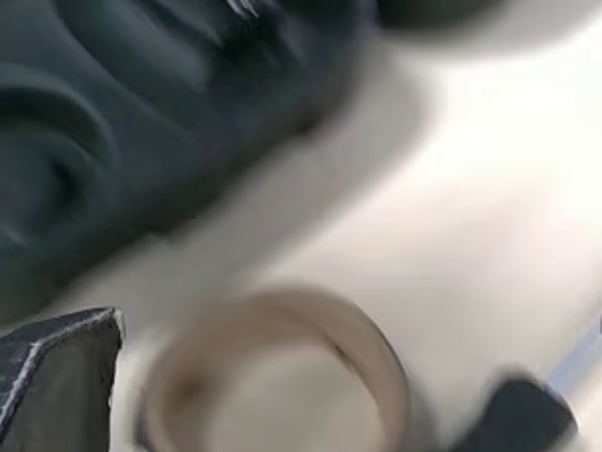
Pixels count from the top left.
1. what is distance between the spot at pixel [4, 439] and the spot at pixel [152, 38]
Report lengths in cm.
15.6 centimetres
2. Based on this photo, what's the distance between the spot at pixel [504, 306] and the spot at pixel [208, 141], in cm?
7.8 centimetres
3. depth check: the spot at pixel [4, 439] beyond the spot at pixel [427, 342]? True or false?
false
4. Depth estimate for the spot at pixel [208, 141], please. Report lengths in cm.
18.1 centimetres
5. What distance separates the spot at pixel [152, 38] from the camera, in cm?
20.5 centimetres
6. Estimate the camera's range to the spot at pixel [547, 16]. Report lengths in cm.
23.9 centimetres
7. dist the spot at pixel [547, 16] to the spot at pixel [372, 330], in cm?
13.1 centimetres
